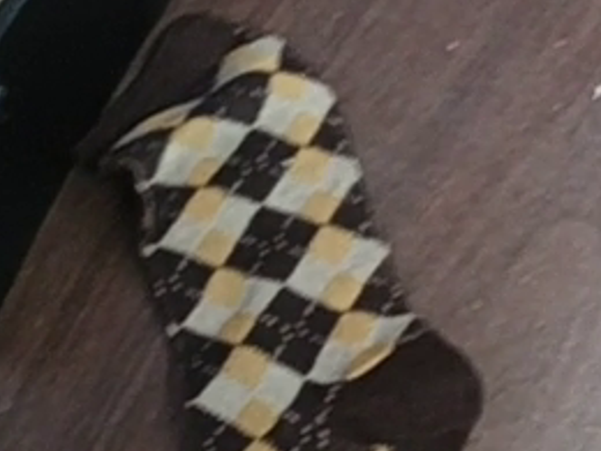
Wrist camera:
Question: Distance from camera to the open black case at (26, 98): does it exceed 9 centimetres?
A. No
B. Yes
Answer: B

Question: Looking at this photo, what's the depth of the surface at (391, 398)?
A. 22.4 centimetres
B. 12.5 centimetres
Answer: A

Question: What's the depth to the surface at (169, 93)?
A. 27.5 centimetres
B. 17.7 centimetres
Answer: A

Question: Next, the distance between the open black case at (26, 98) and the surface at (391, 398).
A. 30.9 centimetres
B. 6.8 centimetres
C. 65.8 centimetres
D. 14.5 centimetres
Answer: D

